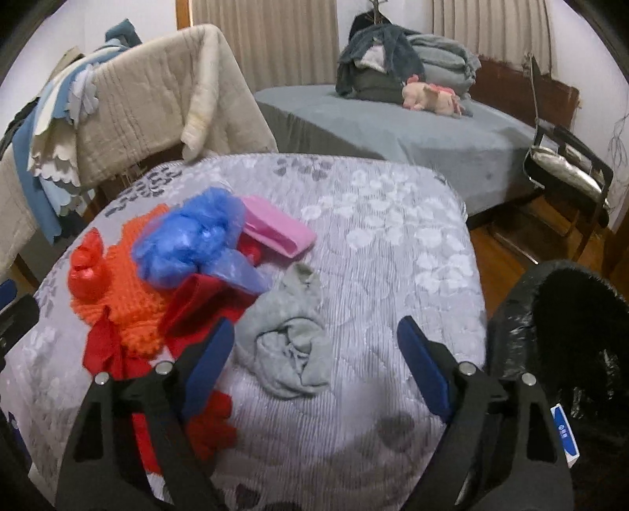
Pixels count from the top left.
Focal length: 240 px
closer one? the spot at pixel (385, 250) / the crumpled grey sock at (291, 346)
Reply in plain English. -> Of the spot at pixel (385, 250) and the crumpled grey sock at (291, 346), the camera is closer to the crumpled grey sock at (291, 346).
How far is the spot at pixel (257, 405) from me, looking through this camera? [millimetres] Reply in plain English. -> Relative to the camera, the spot at pixel (257, 405) sits at a depth of 119 mm.
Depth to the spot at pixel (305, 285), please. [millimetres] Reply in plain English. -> The range from the camera to the spot at pixel (305, 285) is 152 mm.
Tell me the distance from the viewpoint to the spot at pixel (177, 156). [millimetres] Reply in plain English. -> Looking through the camera, the spot at pixel (177, 156) is about 458 mm away.
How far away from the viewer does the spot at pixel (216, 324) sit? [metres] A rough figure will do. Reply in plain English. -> The spot at pixel (216, 324) has a depth from the camera of 0.10 m.
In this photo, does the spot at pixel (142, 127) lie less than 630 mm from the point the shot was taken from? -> yes
